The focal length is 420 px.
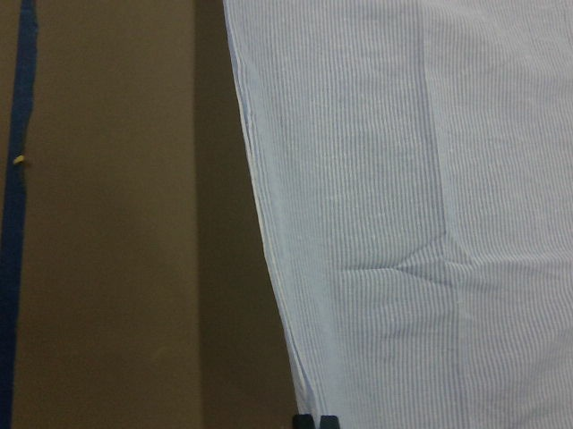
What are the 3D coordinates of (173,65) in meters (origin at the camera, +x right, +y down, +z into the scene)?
(-0.064, -0.085, 0.233)

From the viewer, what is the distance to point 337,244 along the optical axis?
0.23 meters

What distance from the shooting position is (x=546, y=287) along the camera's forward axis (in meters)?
0.24

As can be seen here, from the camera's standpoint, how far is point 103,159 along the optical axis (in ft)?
0.70

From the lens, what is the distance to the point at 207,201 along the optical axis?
22.0 cm

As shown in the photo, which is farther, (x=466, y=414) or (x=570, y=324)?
(x=570, y=324)

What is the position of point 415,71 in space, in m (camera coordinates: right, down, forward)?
(0.080, -0.091, 0.260)

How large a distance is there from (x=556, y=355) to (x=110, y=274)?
24.7cm

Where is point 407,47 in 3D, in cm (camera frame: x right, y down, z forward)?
(7.6, -10.7, 26.2)

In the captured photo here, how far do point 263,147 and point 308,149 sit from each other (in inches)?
1.00

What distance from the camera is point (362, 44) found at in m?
0.26

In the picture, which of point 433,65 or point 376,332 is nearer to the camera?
point 376,332

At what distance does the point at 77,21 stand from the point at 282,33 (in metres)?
0.11

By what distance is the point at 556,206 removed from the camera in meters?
0.26

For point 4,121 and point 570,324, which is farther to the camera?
point 570,324

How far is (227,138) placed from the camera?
229 millimetres

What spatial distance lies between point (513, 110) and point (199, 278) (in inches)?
8.75

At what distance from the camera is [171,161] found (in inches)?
8.69

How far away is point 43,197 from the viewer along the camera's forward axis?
0.20 meters

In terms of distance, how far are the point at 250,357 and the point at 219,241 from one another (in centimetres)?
6.0

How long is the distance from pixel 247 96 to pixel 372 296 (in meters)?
0.13
